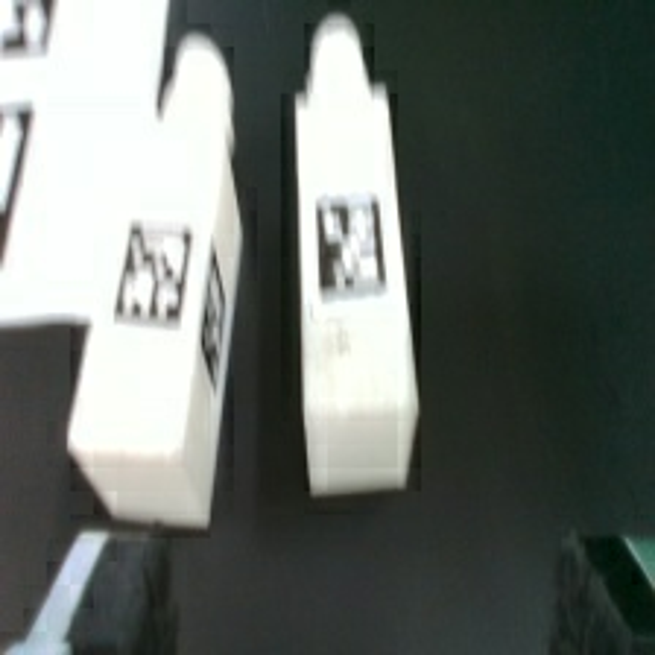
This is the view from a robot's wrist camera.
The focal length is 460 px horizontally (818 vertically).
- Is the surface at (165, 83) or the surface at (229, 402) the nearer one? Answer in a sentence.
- The closer one is the surface at (229, 402).
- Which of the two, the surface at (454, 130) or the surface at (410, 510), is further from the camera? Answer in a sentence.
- The surface at (454, 130) is farther.
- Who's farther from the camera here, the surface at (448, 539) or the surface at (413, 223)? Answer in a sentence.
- The surface at (413, 223) is further.
